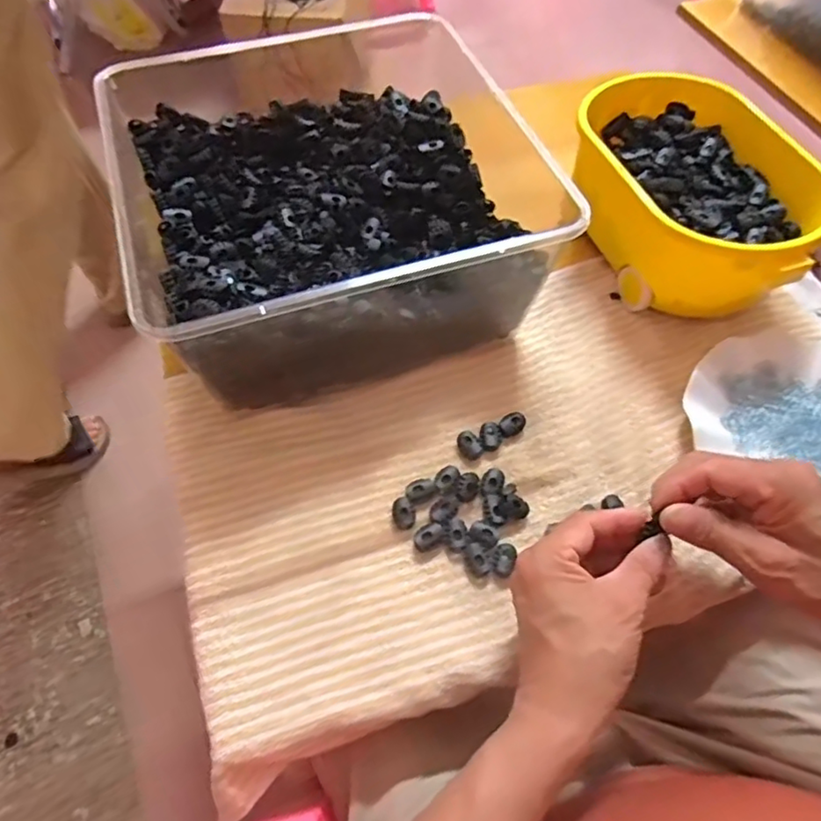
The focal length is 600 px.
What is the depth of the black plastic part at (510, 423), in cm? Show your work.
Endpoints: (498, 424), (526, 424)
Real size: about 2.2 cm
Apparent size = 526 - 498 = 28 px
Depth = focal length * real size / apparent size = 600 * 2.2 / 28 = 47.1 cm
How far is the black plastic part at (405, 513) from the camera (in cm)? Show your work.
Endpoints: (403, 496), (403, 531)
Real size: about 2.5 cm
Apparent size = 531 - 496 = 35 px
Depth = focal length * real size / apparent size = 600 * 2.5 / 35 = 42.9 cm
